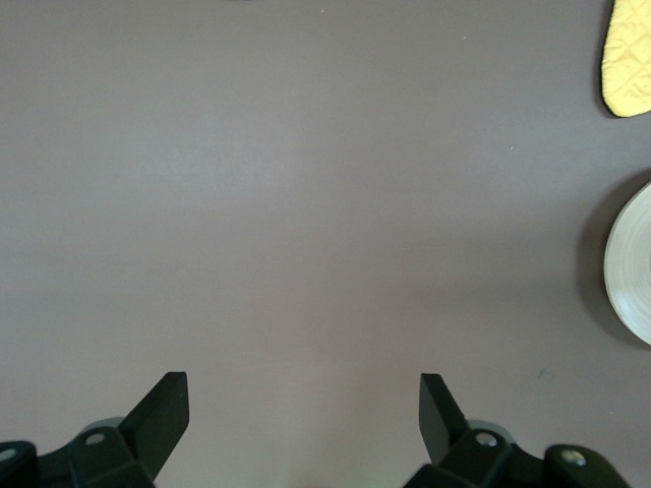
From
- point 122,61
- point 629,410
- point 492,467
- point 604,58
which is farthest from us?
point 629,410

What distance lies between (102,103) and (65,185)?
0.491ft

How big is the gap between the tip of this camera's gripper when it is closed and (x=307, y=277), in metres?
0.487

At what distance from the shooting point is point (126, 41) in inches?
24.12

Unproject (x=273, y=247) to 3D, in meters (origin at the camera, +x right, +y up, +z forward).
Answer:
(-0.091, 0.001, 0.646)

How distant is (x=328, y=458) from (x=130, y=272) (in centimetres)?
47.1

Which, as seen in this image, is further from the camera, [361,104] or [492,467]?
[361,104]

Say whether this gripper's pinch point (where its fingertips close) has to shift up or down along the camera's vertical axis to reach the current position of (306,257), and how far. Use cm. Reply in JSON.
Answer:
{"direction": "up", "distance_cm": 4.7}

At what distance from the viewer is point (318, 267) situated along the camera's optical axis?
64.8 centimetres

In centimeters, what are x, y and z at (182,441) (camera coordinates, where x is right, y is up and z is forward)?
(-26.3, -34.8, 70.4)

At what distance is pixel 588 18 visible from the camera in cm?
57.9

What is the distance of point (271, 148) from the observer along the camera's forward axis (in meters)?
0.625

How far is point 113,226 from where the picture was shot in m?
0.655

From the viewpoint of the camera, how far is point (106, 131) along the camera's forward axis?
0.634m

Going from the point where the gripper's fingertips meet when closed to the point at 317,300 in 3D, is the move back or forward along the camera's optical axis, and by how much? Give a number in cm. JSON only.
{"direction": "forward", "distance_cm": 49.1}

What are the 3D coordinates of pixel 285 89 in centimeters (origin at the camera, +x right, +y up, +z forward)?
(-6.8, 24.7, 61.2)

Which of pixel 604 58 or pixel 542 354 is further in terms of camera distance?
pixel 542 354

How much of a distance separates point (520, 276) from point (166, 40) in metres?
0.675

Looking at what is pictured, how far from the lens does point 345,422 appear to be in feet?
2.244

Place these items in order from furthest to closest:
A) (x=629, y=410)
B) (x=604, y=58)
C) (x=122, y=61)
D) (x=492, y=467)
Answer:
1. (x=629, y=410)
2. (x=122, y=61)
3. (x=604, y=58)
4. (x=492, y=467)

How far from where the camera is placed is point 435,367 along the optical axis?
66.3 centimetres

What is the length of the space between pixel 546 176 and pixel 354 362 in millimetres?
430

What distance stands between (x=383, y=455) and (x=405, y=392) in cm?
12.4

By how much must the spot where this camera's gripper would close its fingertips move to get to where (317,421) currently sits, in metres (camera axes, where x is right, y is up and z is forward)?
(-0.009, -0.240, 0.522)

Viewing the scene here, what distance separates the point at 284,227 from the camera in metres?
0.641

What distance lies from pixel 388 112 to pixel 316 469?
622mm
